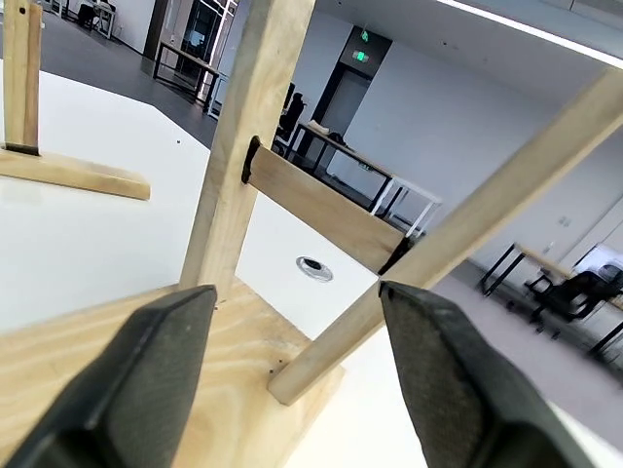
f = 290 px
### For this image, determine the depth of the spot at pixel 382,448. No need to be exact. Write numbers in words.
Twenty-one centimetres.

### How far from the camera would you say the spot at pixel 259,123 is? No need to be exact. Write numbers in words.
Seventeen centimetres.

### Could you work out the distance between the spot at pixel 259,123 and the spot at pixel 519,161? No need to be exact. Write numbers in words.
Thirteen centimetres.

### Pick the nearer of the spot at pixel 144,320 and the spot at pixel 519,161.
The spot at pixel 144,320.

